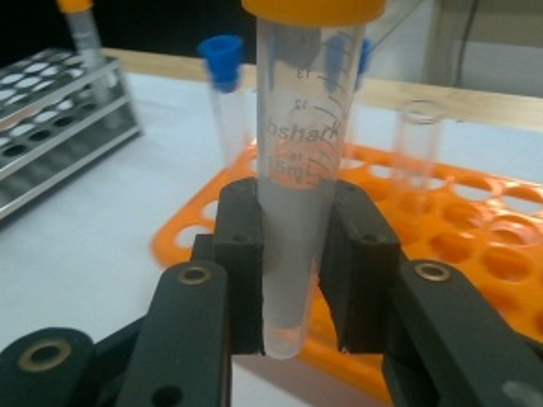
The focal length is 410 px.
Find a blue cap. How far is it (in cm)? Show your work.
Location: (220, 49)
Edge pixels: (220, 36), (220, 90)
Span in the image = 90 − 36 = 54 px
Real span ≈ 2.2 cm
Distance from the camera = focal length × real span / span in the image = 410 × 2.2 / 54 = 16.7 cm
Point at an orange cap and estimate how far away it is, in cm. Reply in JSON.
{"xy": [343, 13], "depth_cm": 5.8}
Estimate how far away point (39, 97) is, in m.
0.30
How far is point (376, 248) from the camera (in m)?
0.08
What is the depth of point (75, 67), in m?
0.33
